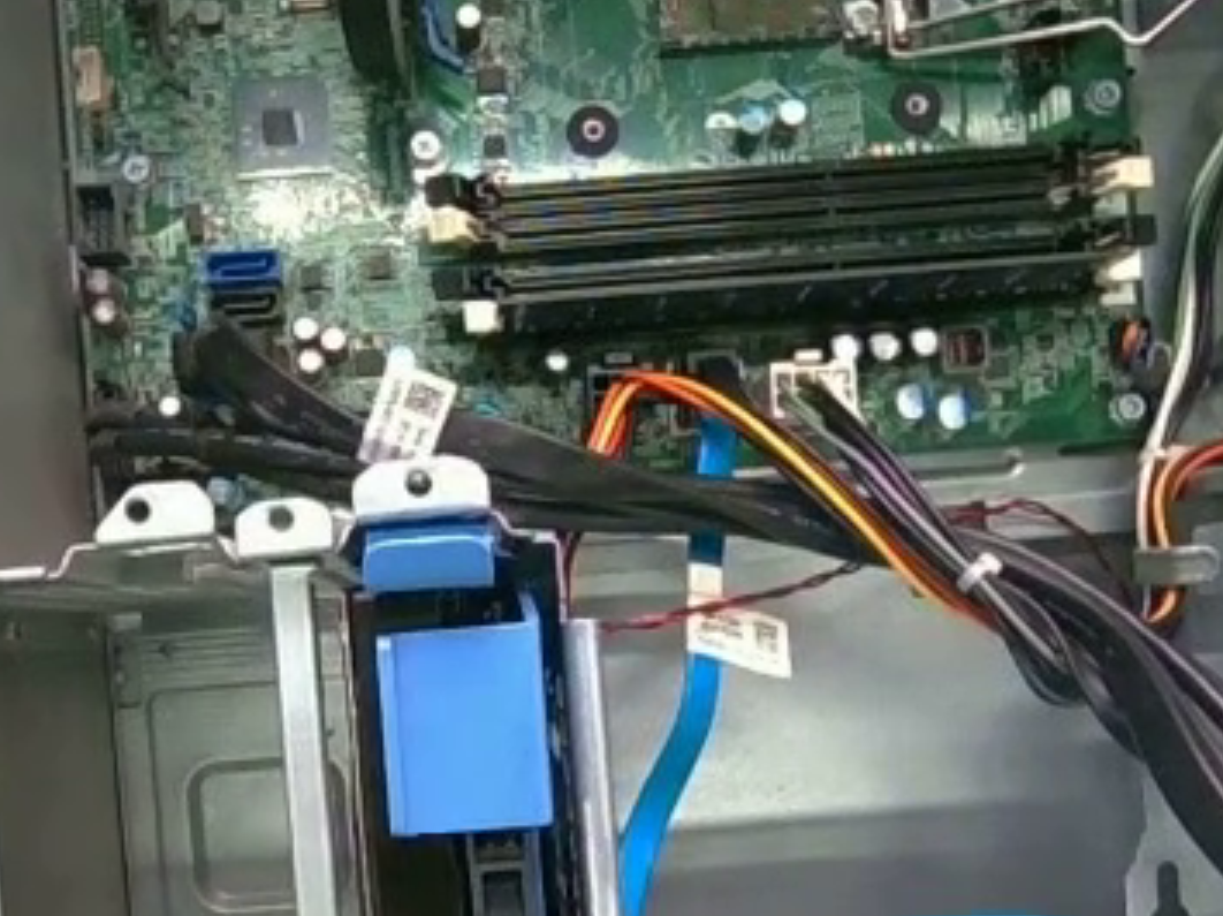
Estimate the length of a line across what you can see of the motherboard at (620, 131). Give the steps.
Real size ≈ 24.6 cm
Edge pixels: (70, 131), (1131, 131)
Size in the image = 1131 - 70 = 1061 px
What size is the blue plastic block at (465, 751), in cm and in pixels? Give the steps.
Real size ≈ 2.6 cm
Edge pixels: (457, 632), (472, 832)
Size in the image = √((472 - 457)² + (832 - 632)²) = 201 px
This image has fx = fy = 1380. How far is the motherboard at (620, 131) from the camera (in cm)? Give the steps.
Depth = focal length × real size / size in the image = 1380 × 24.6 / 1061 = 32.0 cm
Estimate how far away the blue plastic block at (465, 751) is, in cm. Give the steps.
Depth = focal length × real size / size in the image = 1380 × 2.6 / 201 = 17.9 cm
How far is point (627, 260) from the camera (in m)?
0.312
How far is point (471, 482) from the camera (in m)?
0.176
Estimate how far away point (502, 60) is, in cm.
31.7
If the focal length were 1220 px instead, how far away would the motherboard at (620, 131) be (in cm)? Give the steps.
Depth = focal length × real size / size in the image = 1220 × 24.6 / 1061 = 28.3 cm
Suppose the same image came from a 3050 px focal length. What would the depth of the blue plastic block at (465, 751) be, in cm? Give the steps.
Depth = focal length × real size / size in the image = 3050 × 2.6 / 201 = 39.5 cm
